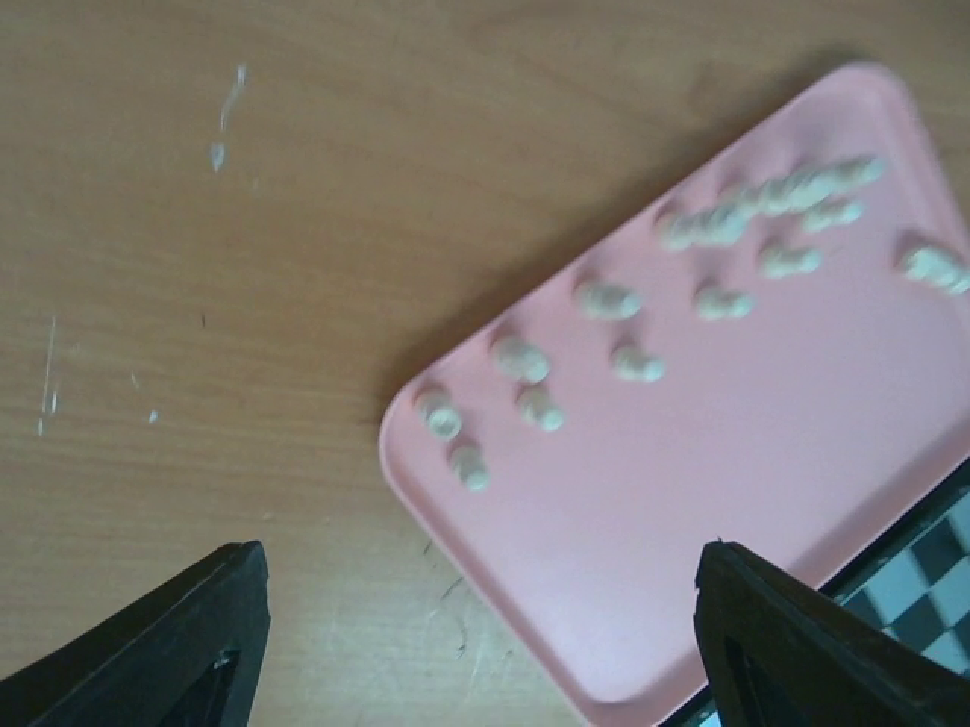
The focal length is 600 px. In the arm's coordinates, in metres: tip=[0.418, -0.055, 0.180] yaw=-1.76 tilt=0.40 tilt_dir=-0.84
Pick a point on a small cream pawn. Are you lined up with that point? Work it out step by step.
Small cream pawn: pixel (537, 408)
Spot straight below the gripper: (390, 405)
Gap right in the image ≈ 0.062 m
Gap up in the image ≈ -0.003 m
Image right, in the arm's axes = (cos(yaw), sin(yaw)) = (cos(-1.76), sin(-1.76)) = (-0.188, -0.982)
Image up, in the arm's axes = (-sin(yaw), cos(yaw)) = (0.982, -0.188)
Move = gap right · image right + gap up · image up = 0.062 · (-0.188, -0.982) + (-0.003) · (0.982, -0.188) = (-0.015, -0.060) m
Target = tip + move = (0.418, -0.055) + (-0.015, -0.060) = (0.403, -0.115) m
Distance to move = √((-0.015)² + (-0.060)²) = 0.062 m
Lined up (within 0.02 m)? 0.062 ≥ 0.02, so no
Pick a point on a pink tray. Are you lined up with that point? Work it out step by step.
Pink tray: pixel (799, 423)
Spot straight below the gripper: (390, 405)
Gap right in the image ≈ 0.213 m
Gap up in the image ≈ -0.022 m
Image right, in the arm's axes = (cos(yaw), sin(yaw)) = (cos(-1.76), sin(-1.76)) = (-0.188, -0.982)
Image up, in the arm's axes = (-sin(yaw), cos(yaw)) = (0.982, -0.188)
Move = gap right · image right + gap up · image up = 0.213 · (-0.188, -0.982) + (-0.022) · (0.982, -0.188) = (-0.062, -0.205) m
Target = tip + move = (0.418, -0.055) + (-0.062, -0.205) = (0.356, -0.260) m
Distance to move = √((-0.062)² + (-0.205)²) = 0.214 m
Lined up (within 0.02 m)? 0.214 ≥ 0.02, so no
